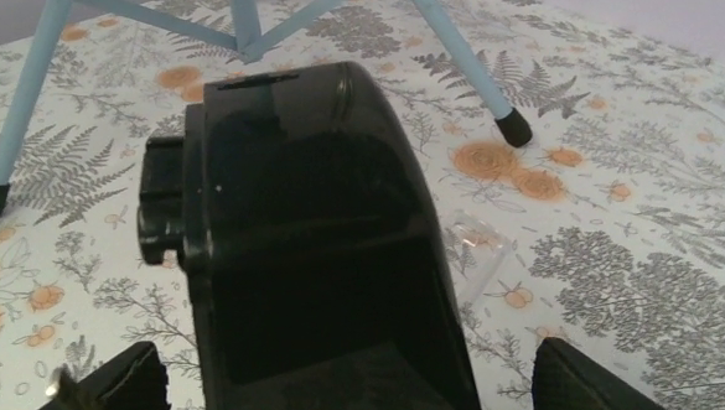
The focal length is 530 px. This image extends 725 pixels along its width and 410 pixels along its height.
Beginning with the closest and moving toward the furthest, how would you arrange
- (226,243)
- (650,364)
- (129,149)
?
1. (226,243)
2. (650,364)
3. (129,149)

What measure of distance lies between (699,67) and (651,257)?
0.252 metres

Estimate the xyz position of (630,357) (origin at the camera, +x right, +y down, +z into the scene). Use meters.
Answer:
(0.128, 0.073, 0.261)

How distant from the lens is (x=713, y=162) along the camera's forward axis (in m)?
0.370

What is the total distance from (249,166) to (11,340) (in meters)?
0.272

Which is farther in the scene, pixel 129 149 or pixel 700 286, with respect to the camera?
pixel 129 149

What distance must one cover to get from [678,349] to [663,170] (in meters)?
0.147

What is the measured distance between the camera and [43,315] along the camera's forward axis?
28.8cm

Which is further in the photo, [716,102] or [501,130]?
[716,102]

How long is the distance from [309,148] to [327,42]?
471 mm

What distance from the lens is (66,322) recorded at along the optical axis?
11.17 inches

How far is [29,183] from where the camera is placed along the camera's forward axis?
1.220 ft

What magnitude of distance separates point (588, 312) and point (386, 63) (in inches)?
11.61

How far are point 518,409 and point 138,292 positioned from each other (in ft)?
0.861

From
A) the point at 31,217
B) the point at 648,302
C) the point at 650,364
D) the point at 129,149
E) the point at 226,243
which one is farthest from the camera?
the point at 129,149

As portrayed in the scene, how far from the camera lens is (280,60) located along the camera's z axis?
501 millimetres

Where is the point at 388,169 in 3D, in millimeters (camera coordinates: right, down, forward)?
(4, -5, 79)

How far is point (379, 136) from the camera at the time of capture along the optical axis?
8.4 cm

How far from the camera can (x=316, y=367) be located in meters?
0.074

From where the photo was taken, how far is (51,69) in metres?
0.503

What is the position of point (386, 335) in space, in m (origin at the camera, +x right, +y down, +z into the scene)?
(0.003, 0.018, 0.074)

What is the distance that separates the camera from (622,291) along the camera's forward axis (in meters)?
0.291

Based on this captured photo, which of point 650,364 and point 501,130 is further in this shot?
point 501,130
